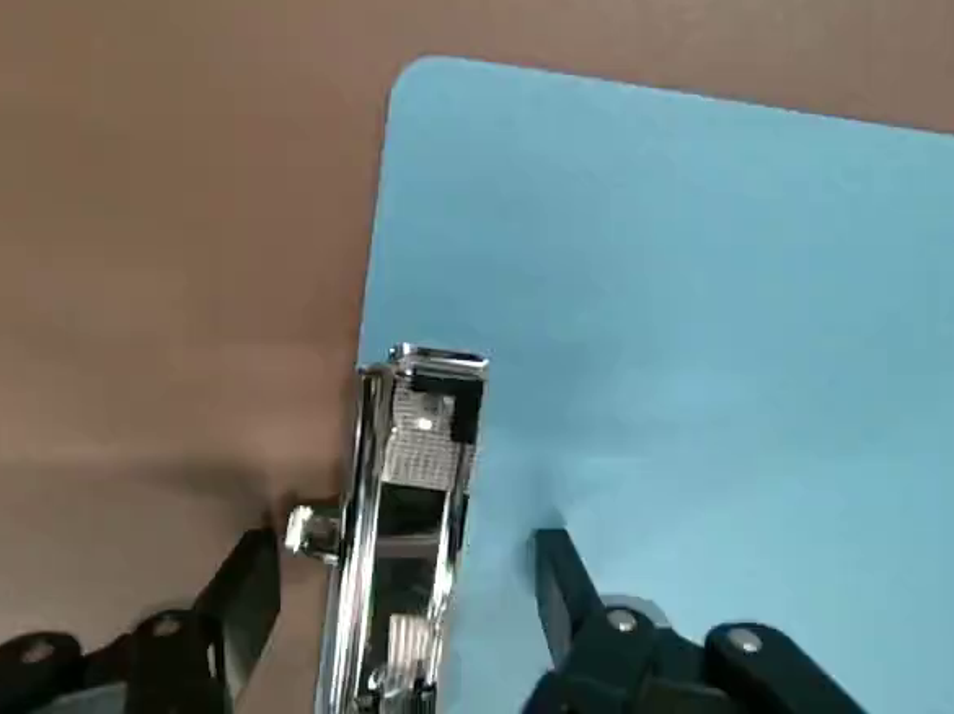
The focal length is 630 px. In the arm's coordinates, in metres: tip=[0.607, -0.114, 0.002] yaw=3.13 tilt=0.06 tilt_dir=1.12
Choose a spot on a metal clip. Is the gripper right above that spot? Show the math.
Metal clip: at (411, 470)
Going straight down, the gripper lands at: (411, 546)
Gap right in the image ≈ 0.002 m
Gap up in the image ≈ 0.025 m
Image right, in the arm's axes = (cos(yaw), sin(yaw)) = (cos(3.13), sin(3.13)) = (-1.000, 0.012)
Image up, in the arm's axes = (-sin(yaw), cos(yaw)) = (-0.012, -1.000)
Move = gap right × image right + gap up × image up = 0.002 × (-1.000, 0.012) + 0.025 × (-0.012, -1.000) = (-0.002, -0.025) m
Goal = tip + move = (0.607, -0.114) + (-0.002, -0.025) = (0.605, -0.139) m
Distance to move = √((-0.002)² + (-0.025)²) = 0.025 m
Lined up (within 0.02 m)? 0.025 ≥ 0.02, so no
